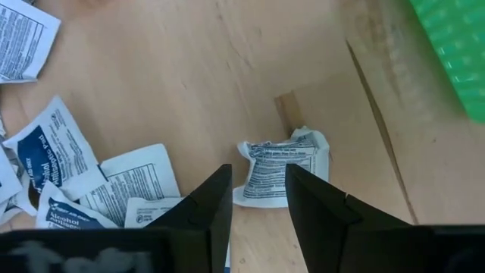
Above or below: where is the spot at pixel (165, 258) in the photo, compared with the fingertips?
below
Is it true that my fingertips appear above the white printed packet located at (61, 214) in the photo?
yes
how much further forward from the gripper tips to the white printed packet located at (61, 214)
1.0 cm
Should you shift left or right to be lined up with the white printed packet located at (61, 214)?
left
